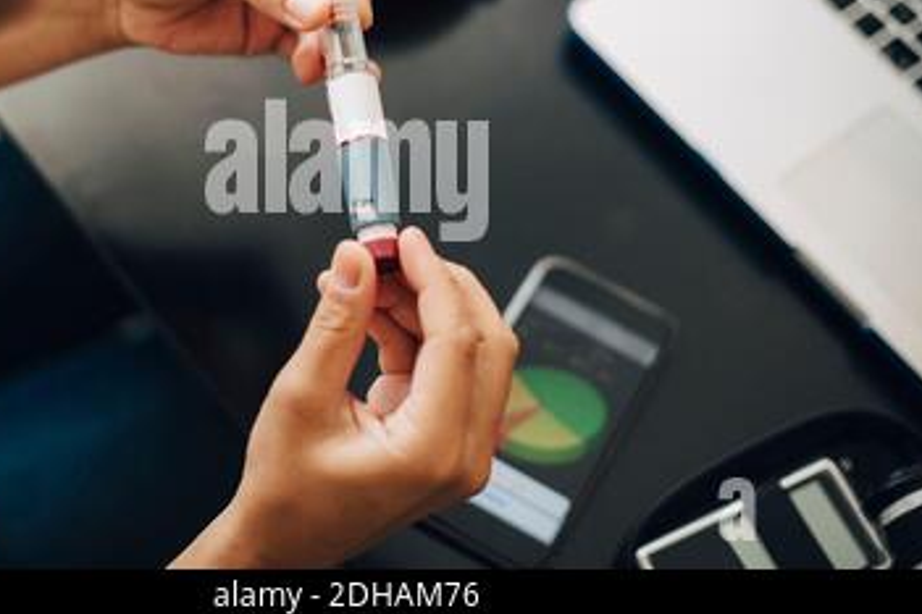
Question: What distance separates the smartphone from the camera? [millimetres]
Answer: Its depth is about 735 millimetres.

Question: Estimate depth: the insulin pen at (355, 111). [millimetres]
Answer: Roughly 697 millimetres.

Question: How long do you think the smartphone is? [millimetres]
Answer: 130 millimetres end to end.

